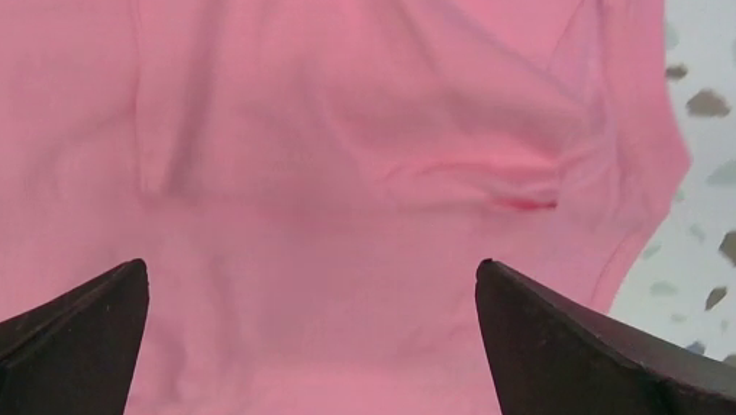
- Is the pink cloth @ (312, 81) within 1 cm of the gripper's line of approach? Yes or no?
- No.
- For this image, determine the depth of the pink cloth. (in cm)
- 23.4 cm.
